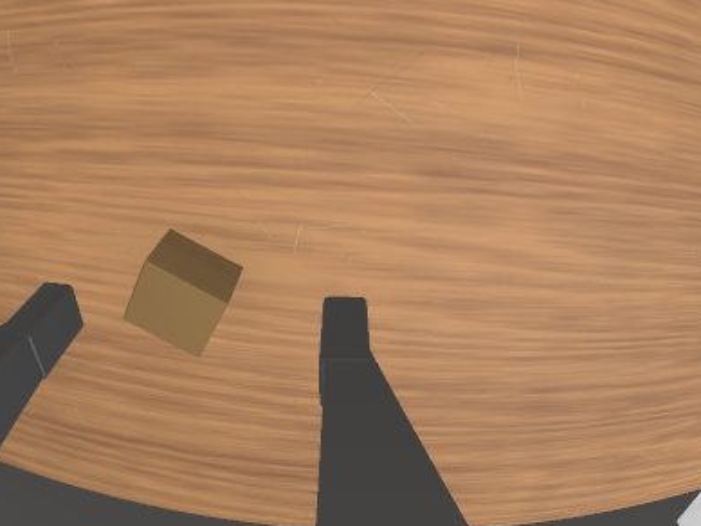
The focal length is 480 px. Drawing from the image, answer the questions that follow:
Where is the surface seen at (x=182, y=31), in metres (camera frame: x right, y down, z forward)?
(-0.049, -0.066, 0.121)

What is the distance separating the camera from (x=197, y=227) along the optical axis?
0.493 ft

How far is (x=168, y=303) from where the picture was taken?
13.6 cm

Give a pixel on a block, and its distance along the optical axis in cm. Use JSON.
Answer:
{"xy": [182, 292], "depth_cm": 13.4}

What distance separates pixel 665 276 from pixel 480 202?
89 mm

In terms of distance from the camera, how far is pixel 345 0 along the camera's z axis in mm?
118

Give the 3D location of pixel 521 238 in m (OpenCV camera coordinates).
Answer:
(0.057, -0.007, 0.153)

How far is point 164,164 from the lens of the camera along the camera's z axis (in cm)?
14.0

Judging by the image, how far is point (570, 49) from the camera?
12.3 cm

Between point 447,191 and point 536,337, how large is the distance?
7.1 cm

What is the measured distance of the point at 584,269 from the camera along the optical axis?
0.521ft

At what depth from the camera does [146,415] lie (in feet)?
0.64

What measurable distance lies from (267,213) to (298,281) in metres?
0.03

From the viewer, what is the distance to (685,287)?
0.540 feet
